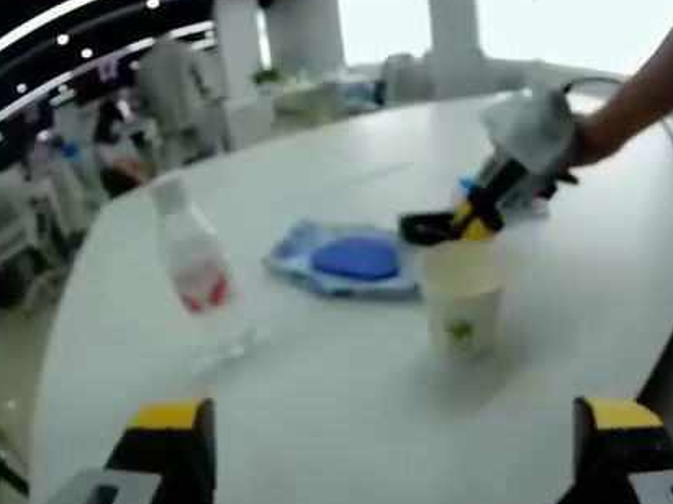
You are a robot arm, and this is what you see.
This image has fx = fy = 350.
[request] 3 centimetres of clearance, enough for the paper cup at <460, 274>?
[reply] no
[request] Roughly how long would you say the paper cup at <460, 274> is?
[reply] 9.7 centimetres
